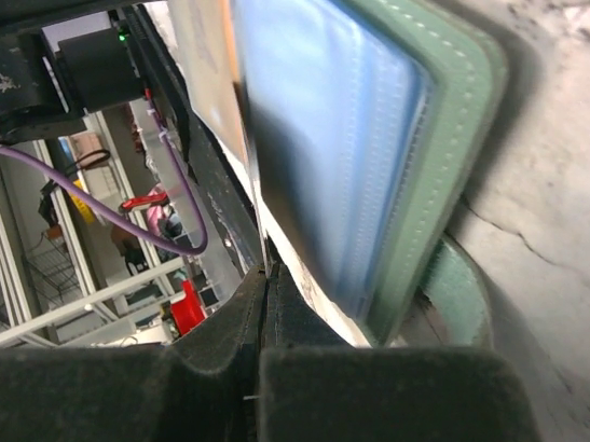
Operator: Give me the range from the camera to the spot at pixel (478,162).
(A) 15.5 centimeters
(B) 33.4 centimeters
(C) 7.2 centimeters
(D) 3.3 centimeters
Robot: C
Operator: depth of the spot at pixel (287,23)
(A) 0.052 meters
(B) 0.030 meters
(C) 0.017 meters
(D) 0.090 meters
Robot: D
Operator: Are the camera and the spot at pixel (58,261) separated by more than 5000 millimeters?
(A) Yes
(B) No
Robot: B
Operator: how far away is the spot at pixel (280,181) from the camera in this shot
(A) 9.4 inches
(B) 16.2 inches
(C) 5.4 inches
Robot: C
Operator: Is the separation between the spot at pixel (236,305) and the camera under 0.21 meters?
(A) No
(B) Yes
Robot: B
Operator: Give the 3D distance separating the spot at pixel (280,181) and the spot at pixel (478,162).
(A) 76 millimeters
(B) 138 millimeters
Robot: A
